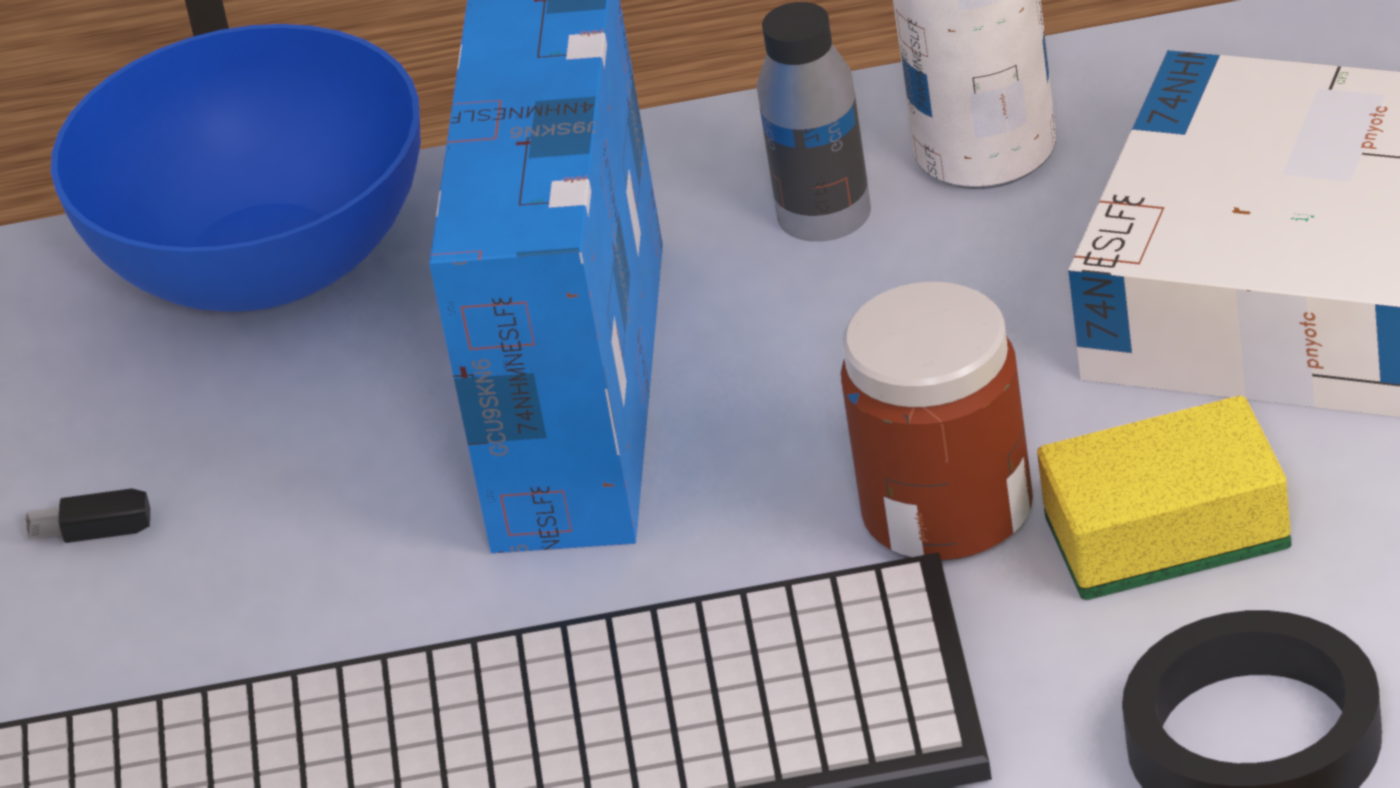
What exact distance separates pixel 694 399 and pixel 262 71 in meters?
0.297

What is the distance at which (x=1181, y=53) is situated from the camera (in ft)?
7.772

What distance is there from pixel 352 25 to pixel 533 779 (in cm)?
210.7

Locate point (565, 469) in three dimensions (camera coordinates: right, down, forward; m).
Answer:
(-0.057, 0.032, 2.231)

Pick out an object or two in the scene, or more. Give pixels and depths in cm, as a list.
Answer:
- box (549,271): 216.3 cm

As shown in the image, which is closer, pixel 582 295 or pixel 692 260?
pixel 582 295

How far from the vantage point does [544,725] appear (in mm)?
2152

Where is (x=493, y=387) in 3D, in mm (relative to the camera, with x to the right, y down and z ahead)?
(-86, -3, 2204)

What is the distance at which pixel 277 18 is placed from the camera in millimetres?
4198

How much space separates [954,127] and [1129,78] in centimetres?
11.7

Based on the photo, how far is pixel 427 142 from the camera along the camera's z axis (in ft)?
13.263

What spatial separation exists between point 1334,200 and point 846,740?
1.129 ft

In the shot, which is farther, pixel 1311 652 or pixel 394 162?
pixel 394 162

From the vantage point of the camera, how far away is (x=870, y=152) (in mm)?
2448

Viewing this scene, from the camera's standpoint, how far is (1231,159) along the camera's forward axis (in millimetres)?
2304

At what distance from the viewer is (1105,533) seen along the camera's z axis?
2.170 m

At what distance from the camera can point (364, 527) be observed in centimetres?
229.0
